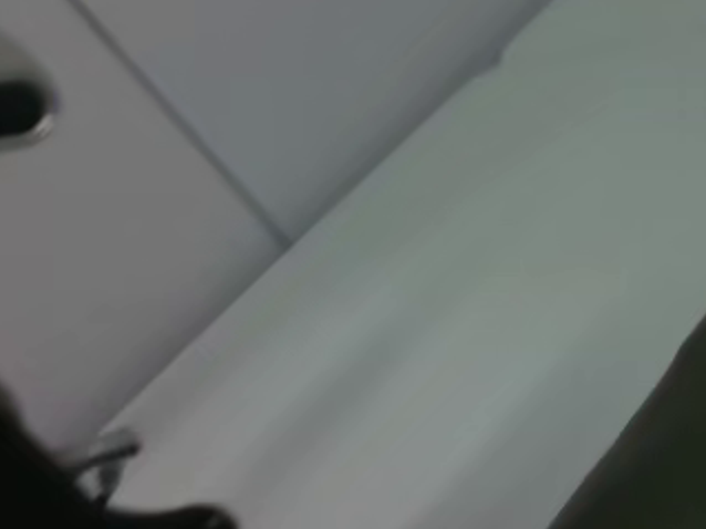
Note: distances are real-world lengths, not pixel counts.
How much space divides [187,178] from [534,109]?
9.92 inches

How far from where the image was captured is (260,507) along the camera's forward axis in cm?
64.0

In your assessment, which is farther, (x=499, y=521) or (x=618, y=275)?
(x=618, y=275)

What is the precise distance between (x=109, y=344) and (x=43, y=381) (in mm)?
48

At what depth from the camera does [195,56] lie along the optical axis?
36.43 inches

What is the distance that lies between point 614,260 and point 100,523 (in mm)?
297

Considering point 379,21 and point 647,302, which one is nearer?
point 647,302

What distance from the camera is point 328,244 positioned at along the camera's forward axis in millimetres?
893

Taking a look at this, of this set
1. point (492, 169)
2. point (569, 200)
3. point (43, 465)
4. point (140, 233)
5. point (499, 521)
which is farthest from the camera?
point (140, 233)

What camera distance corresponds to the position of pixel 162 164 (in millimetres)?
926

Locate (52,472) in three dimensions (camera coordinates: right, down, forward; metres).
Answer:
(-0.081, 0.057, 0.384)

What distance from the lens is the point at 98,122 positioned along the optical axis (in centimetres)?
90.7

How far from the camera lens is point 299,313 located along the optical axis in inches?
32.31

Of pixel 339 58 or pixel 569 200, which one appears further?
pixel 339 58

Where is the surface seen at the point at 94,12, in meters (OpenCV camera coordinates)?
(-0.169, -0.166, 0.897)

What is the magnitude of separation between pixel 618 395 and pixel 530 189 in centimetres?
24.6

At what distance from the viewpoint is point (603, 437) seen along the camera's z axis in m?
0.48

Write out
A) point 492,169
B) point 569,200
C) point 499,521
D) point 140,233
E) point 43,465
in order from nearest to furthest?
1. point 43,465
2. point 499,521
3. point 569,200
4. point 492,169
5. point 140,233

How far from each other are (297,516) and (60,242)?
36.7 cm

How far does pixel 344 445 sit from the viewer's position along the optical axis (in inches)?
24.89

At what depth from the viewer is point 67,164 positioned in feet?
2.96

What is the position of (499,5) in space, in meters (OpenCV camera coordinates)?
(0.111, -0.198, 1.012)

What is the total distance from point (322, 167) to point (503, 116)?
6.43 inches
